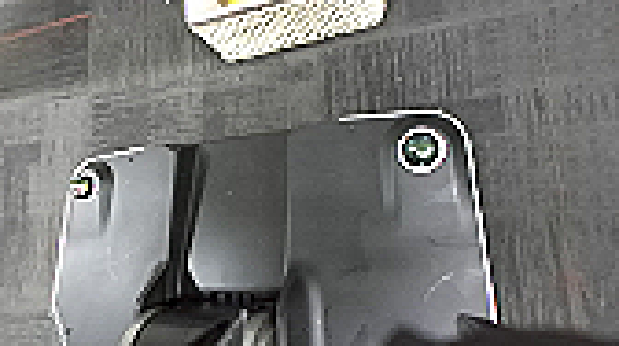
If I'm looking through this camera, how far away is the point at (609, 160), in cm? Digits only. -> 54.9
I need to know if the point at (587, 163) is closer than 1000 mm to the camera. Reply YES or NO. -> YES
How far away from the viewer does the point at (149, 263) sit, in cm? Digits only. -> 48.4
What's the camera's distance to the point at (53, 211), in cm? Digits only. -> 95.3
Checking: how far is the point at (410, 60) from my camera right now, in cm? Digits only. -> 66.7
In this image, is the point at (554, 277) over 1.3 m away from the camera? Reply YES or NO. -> NO
